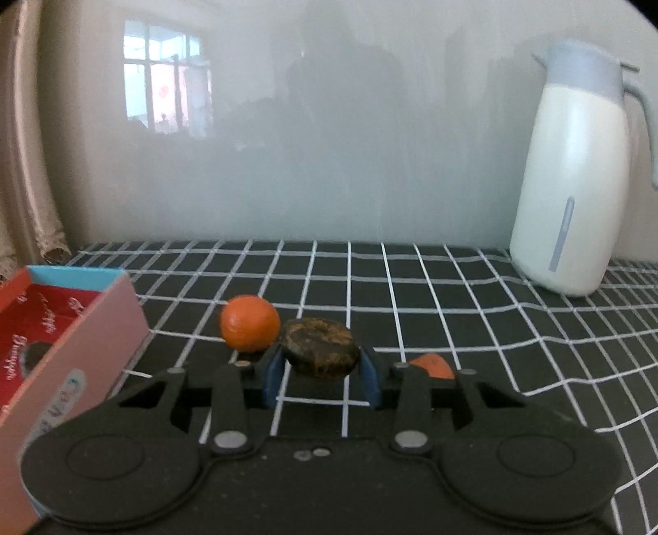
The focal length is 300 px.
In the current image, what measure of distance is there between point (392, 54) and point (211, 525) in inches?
15.22

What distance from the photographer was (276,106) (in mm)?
313

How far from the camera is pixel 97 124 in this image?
328mm

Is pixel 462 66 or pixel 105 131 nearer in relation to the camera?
pixel 462 66

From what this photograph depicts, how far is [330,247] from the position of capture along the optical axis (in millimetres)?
344

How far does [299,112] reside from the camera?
0.31 meters

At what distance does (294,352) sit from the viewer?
0.373 feet

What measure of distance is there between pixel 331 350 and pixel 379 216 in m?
0.28

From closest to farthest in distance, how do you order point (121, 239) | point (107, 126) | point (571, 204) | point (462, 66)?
point (571, 204)
point (462, 66)
point (107, 126)
point (121, 239)

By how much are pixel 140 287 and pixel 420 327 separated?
0.27 metres

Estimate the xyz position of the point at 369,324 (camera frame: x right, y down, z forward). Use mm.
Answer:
(36, 33, 232)

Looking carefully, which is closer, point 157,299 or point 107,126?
point 157,299

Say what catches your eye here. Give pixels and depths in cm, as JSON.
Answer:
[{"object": "desk", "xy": [411, 288], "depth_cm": 27.4}, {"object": "orange fruit", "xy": [249, 323], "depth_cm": 19.1}, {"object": "jug", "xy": [571, 181], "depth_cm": 20.4}]

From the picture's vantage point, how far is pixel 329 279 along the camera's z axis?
288mm

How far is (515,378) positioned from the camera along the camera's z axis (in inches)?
6.85

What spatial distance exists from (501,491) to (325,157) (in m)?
0.35

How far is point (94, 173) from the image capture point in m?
0.37

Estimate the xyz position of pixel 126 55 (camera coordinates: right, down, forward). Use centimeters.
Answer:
(-27.8, -32.0, 27.6)
